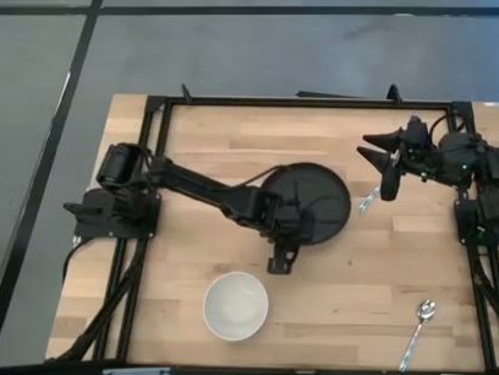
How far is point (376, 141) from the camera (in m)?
0.795
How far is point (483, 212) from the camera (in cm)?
92.7
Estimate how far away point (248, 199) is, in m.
0.754
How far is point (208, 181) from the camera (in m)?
0.722
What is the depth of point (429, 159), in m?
0.716
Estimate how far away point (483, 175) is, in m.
0.685
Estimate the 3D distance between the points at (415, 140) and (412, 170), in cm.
8.1
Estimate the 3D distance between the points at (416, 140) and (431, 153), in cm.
6.5
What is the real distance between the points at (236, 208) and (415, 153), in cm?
34.2
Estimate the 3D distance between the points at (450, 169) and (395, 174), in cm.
9.3
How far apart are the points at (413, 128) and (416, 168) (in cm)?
8.1
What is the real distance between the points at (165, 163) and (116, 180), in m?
0.090
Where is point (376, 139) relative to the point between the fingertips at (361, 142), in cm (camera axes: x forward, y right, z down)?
-0.3, 2.9, -0.7
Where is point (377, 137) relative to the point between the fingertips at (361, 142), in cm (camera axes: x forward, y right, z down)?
-0.7, 3.1, -0.9
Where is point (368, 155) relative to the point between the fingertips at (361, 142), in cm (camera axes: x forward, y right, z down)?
-2.6, 1.0, 2.6
